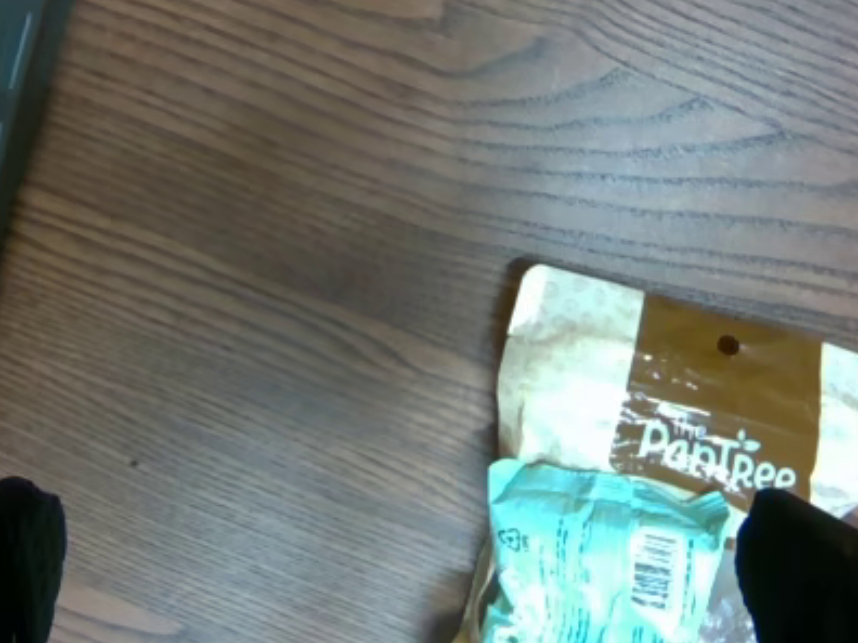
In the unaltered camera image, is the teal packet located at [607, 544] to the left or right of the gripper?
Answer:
right
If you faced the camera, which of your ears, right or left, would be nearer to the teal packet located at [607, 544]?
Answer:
left
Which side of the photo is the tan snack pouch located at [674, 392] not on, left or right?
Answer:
left
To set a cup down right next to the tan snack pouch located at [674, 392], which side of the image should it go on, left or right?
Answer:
right
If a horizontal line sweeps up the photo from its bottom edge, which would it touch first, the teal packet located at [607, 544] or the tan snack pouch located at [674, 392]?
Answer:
the teal packet
